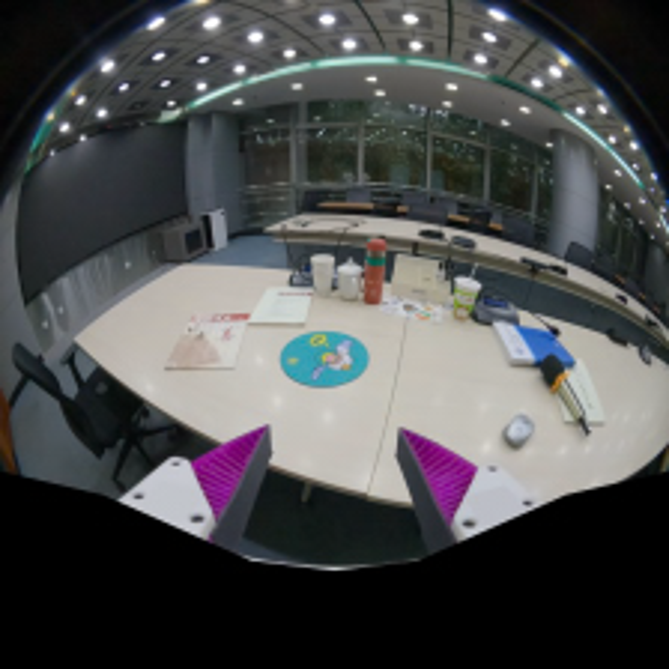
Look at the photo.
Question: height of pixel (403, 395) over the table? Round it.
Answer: About 0 cm

